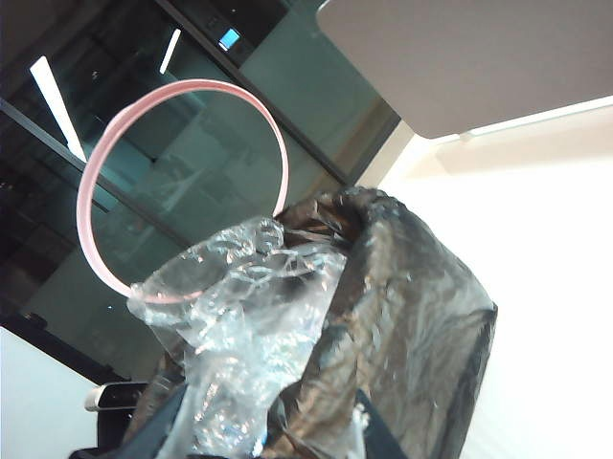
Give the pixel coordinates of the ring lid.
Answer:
[181,186]

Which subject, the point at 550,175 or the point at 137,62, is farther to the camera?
the point at 137,62

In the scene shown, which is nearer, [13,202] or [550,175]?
[550,175]

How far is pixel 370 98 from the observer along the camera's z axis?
3.271 meters

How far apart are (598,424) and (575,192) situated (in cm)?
27.5

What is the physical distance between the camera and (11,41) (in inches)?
108.23

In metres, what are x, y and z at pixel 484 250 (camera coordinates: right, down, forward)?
(0.222, 0.028, 0.563)

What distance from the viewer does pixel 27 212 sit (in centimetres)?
281.3

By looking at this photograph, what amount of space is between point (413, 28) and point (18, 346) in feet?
3.196

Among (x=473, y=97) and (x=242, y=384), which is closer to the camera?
(x=242, y=384)

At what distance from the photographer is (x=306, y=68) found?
3.078 m

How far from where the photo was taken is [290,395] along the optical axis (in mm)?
185

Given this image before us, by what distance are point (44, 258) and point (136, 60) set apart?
1478mm

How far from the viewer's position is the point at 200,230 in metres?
2.904

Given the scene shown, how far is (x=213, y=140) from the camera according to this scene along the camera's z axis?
9.632ft

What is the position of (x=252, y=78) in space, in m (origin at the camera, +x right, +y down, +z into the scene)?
(-0.404, -1.012, 2.955)

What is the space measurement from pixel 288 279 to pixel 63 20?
335.1cm

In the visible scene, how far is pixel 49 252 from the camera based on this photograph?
2.822 meters
